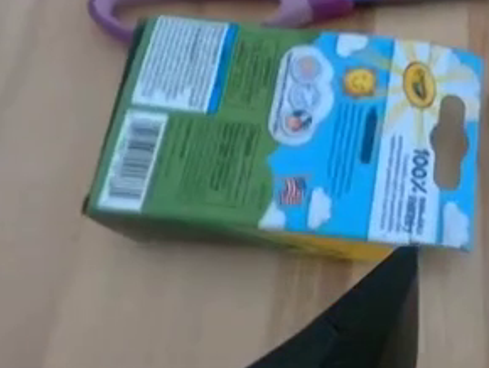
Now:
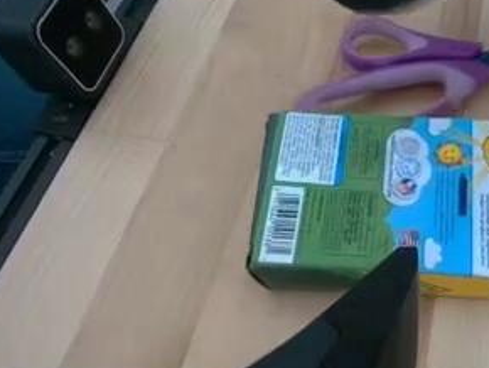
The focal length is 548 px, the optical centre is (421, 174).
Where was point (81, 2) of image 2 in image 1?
out of view
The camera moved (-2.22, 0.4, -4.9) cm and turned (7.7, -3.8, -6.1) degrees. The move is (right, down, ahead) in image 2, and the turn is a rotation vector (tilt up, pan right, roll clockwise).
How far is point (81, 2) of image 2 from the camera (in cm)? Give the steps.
In image 1: out of view, so can't triangulate
Estimated depth ≈ 25.2 cm
